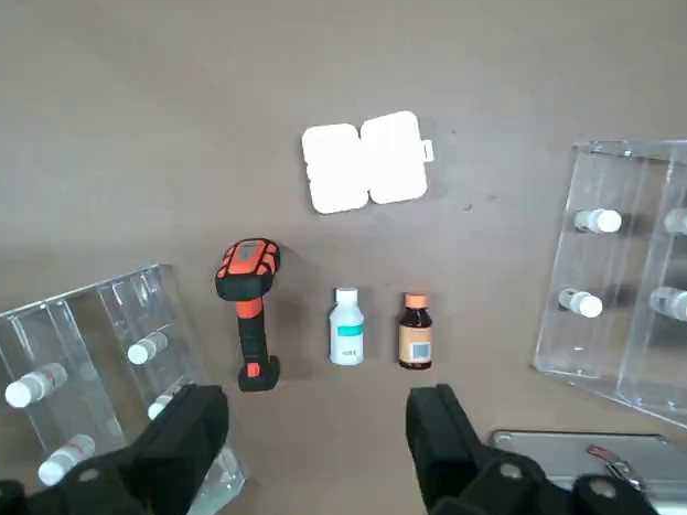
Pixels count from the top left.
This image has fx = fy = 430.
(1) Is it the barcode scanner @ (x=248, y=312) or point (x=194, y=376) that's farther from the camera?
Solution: point (x=194, y=376)
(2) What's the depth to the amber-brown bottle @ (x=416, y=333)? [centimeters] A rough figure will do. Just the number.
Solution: 55
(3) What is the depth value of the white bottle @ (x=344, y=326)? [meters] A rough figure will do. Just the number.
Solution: 0.56
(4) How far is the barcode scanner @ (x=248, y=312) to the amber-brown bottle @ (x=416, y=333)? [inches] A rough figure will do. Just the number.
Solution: 8
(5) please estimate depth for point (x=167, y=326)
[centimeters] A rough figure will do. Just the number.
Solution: 61
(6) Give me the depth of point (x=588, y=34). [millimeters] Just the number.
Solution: 536
